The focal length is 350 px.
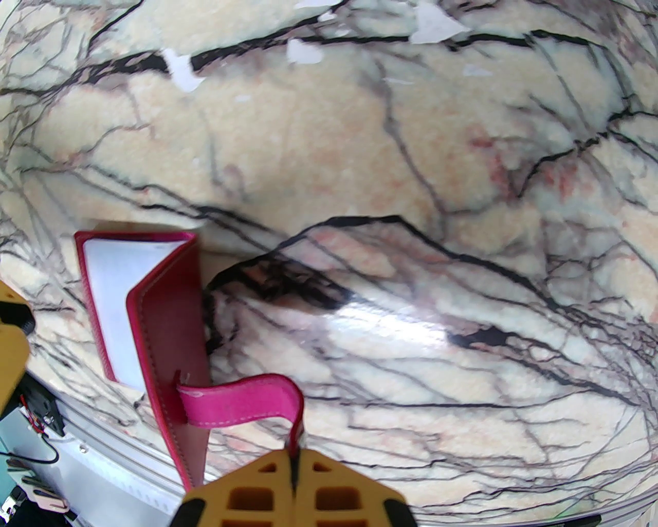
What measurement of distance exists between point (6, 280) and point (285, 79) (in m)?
0.29

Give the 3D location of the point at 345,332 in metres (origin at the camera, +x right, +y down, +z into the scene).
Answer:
(0.022, 0.030, 0.154)

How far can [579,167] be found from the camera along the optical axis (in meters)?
0.10

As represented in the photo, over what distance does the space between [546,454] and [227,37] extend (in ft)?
0.96

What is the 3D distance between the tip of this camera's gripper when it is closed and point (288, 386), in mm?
23

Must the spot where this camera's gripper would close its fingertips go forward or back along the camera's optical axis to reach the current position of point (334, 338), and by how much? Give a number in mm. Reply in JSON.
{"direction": "forward", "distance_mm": 66}

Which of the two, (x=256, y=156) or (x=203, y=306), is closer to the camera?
(x=256, y=156)

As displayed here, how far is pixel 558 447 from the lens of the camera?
5.70 inches

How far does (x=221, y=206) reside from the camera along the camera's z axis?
14.9 cm

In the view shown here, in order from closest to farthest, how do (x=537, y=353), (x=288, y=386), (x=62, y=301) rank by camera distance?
(x=288, y=386), (x=537, y=353), (x=62, y=301)

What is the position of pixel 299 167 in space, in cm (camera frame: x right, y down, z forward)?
(0.1, -4.0, 13.6)

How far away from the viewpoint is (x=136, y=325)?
0.10 meters

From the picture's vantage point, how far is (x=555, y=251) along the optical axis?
11.7 centimetres

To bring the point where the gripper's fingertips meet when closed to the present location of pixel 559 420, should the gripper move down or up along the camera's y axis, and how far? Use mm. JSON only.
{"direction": "down", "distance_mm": 42}

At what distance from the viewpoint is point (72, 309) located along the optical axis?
20.2 centimetres

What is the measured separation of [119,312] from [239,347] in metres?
0.07

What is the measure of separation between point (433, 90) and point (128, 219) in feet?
0.51

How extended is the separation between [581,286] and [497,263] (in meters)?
0.05

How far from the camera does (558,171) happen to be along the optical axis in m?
0.11

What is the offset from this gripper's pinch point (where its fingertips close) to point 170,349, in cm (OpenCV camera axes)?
(-4.8, -1.9, 2.7)

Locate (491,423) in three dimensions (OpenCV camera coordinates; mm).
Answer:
(107, 86, 151)

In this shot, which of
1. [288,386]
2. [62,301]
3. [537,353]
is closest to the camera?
[288,386]

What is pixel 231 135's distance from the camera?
138 millimetres

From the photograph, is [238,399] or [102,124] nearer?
[238,399]

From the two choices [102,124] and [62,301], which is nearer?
[102,124]

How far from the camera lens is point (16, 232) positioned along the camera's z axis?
0.20m

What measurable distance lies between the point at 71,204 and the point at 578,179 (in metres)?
0.27
